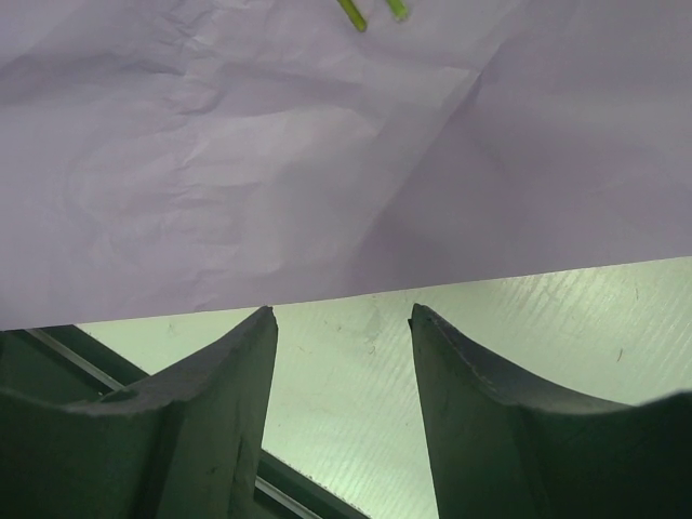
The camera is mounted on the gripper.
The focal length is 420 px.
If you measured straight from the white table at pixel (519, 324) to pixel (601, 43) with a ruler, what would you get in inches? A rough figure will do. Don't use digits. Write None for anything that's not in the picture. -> six inches
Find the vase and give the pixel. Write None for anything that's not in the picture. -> None
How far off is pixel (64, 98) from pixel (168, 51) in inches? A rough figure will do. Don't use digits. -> four inches
